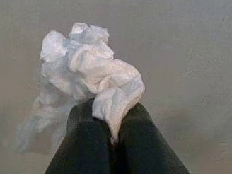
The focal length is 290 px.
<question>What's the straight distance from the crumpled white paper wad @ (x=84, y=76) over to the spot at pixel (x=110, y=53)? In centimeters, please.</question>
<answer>1.3 centimeters.</answer>
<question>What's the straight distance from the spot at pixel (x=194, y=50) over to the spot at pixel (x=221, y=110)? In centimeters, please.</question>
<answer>12.0 centimeters.</answer>
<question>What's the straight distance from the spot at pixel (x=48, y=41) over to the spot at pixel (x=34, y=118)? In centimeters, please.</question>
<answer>3.3 centimeters.</answer>
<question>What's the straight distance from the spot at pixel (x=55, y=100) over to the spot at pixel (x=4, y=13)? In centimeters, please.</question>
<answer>21.4 centimeters.</answer>
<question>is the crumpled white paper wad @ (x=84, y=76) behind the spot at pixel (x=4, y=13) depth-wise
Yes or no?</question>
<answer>No.</answer>
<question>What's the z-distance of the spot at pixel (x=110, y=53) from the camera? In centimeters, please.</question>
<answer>9.7 centimeters.</answer>
